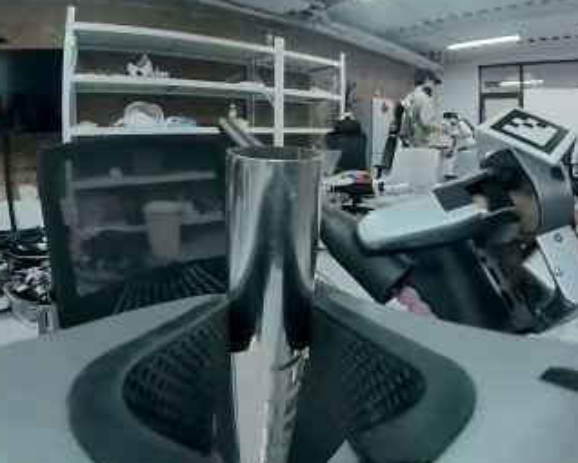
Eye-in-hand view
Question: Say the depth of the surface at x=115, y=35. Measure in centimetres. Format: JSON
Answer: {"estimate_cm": 174.7}

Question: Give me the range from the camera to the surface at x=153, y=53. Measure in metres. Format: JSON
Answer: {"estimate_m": 2.387}

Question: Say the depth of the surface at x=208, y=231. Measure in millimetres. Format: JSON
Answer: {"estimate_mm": 737}

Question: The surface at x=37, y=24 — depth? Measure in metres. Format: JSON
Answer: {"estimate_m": 1.598}

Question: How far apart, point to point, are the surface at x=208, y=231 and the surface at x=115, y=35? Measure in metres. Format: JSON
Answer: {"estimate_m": 2.355}

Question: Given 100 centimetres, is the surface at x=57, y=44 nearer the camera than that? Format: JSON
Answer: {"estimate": false}

